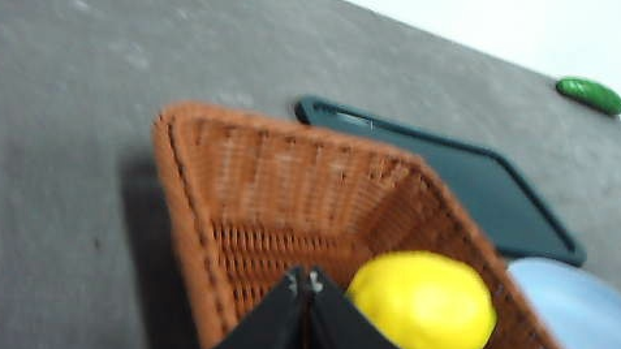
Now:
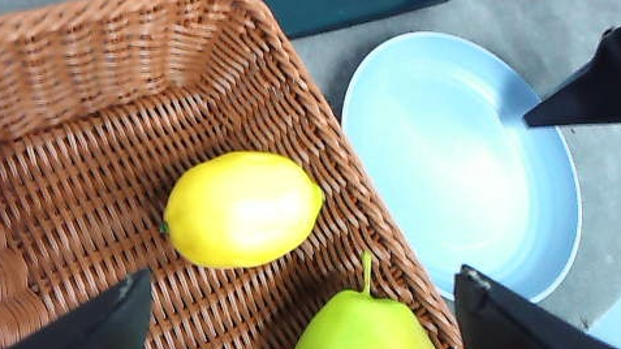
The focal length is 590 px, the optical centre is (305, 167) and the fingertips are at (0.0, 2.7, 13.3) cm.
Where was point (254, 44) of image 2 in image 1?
[427, 201]
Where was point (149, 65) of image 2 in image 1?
[335, 199]
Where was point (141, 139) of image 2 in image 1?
[318, 257]
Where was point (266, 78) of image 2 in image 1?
[435, 228]
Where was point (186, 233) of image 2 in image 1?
[373, 295]
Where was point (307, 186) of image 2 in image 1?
[485, 297]
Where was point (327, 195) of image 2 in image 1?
[498, 326]
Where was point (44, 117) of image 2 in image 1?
[248, 211]
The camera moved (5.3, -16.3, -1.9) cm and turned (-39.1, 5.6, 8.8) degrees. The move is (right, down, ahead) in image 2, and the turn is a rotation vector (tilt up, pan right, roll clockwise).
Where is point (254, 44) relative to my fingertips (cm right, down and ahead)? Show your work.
Same point in image 1: (427, 201)
Lens distortion: small
Corrected for the turn = (427, 201) rotated by (39.1, -5.6, -8.8) degrees = (355, -275)
Disparity in y = -275 - 44 = -319 px
Pixels from centre = -275 - 167 = -442 px
Depth = (focal length * move down - pixels from centre * move ahead) / disparity = (590 * (-16.3) - (-442) * (-1.9)) / (-319) = (-9617 - 839.8) / (-319) = -10456.8 / (-319) = 32.8 cm
Right of the camera = (x - centre x) * depth / focal length = (254 - 305) * 32.8 / 590 = -2.8 cm
Down from the camera = (y - centre y) * depth / focal length = (44 - 167) * 32.8 / 590 = -6.8 cm
Offset = (right, down, depth) - fingertips = (-2.8, -6.8, 32.8) - (0.0, 2.7, 13.3) = (-2.8, -9.5, 19.5) cm
Between the fingers? no
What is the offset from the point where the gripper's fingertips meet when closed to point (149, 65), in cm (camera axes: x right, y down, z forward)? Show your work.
Same point in image 1: (335, 199)
Lens distortion: small
Corrected for the turn = (335, 199) rotated by (39.1, -5.6, -8.8) degrees = (244, -261)
Disparity in y = -261 - 65 = -326 px
Pixels from centre = -261 - 167 = -428 px
Depth = (focal length * move down - pixels from centre * move ahead) / disparity = (590 * (-16.3) - (-428) * (-1.9)) / (-326) = (-9617 - 813.2) / (-326) = -10430.2 / (-326) = 32.0 cm
Right of the camera = (x - centre x) * depth / focal length = (149 - 305) * 32.0 / 590 = -8.5 cm
Down from the camera = (y - centre y) * depth / focal length = (65 - 167) * 32.0 / 590 = -5.5 cm
Offset = (right, down, depth) - fingertips = (-8.5, -5.5, 32.0) - (0.0, 2.7, 13.3) = (-8.5, -8.2, 18.7) cm
Between the fingers? no
